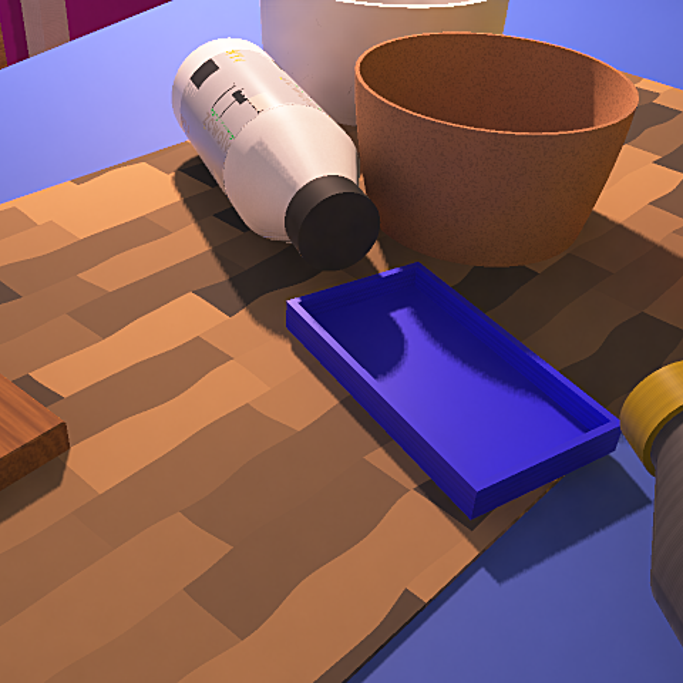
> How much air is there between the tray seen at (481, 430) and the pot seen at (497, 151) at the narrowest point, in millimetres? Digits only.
20
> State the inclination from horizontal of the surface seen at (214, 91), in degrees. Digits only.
44
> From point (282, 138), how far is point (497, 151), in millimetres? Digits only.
73
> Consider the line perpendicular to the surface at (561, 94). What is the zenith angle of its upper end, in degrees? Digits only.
82
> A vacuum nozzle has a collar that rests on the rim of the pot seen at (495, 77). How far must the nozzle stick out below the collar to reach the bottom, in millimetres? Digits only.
53
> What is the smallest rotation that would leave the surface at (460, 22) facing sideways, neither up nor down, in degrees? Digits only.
1
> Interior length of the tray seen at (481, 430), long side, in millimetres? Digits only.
92
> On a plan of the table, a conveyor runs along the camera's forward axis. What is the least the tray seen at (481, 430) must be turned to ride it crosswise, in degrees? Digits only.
58
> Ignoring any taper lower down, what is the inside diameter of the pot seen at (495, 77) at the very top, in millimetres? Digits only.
103
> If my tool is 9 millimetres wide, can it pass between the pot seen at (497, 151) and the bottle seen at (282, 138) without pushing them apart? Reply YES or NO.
NO
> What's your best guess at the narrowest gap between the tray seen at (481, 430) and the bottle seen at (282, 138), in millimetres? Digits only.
8
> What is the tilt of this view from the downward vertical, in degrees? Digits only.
54
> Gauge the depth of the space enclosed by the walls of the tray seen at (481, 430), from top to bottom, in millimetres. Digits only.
8
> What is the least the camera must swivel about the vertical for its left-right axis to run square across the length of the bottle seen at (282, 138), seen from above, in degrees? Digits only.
26
